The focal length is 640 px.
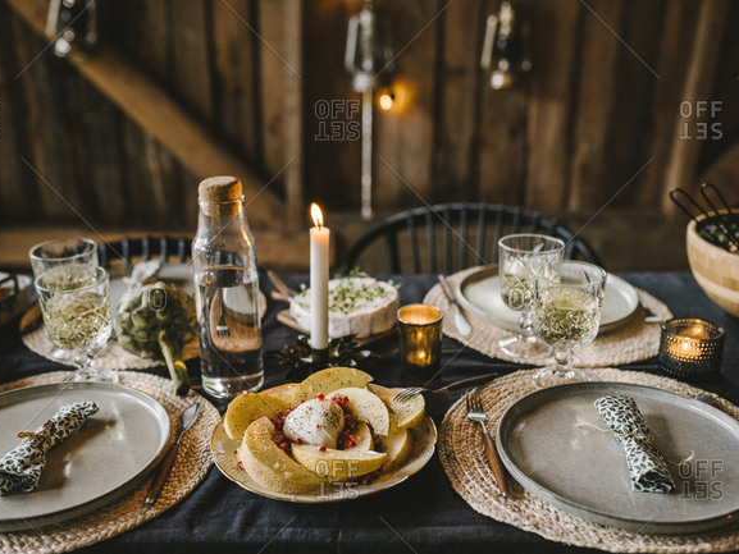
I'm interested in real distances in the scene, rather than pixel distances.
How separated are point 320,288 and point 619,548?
60 centimetres

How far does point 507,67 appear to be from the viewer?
2.75 meters

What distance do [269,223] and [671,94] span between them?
1.94m

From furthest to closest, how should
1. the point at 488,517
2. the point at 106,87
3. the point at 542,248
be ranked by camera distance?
the point at 106,87, the point at 542,248, the point at 488,517

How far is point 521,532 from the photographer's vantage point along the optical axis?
0.84 meters

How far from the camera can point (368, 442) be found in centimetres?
92

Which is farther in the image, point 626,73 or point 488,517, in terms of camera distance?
point 626,73

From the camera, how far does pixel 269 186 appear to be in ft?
10.0

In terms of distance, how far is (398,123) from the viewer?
2984mm

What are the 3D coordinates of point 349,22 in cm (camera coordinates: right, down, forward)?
(-9, -111, 282)

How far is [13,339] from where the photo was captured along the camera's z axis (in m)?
1.35

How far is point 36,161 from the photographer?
121 inches

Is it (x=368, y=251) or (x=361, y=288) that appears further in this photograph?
(x=368, y=251)

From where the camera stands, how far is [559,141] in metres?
3.00

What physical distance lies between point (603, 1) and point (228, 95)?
1.70 metres

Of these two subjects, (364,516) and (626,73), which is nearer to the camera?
(364,516)

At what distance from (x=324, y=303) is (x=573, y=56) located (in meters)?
2.22

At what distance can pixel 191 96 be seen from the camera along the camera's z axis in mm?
2966

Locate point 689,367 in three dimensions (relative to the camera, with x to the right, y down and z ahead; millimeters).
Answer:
(591, 168, 1202)

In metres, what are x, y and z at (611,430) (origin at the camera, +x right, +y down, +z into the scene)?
(0.37, 0.24, 1.00)

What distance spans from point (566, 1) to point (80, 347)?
97.4 inches

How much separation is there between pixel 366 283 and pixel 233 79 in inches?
72.0

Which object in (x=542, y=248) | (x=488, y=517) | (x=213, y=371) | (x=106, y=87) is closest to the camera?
(x=488, y=517)
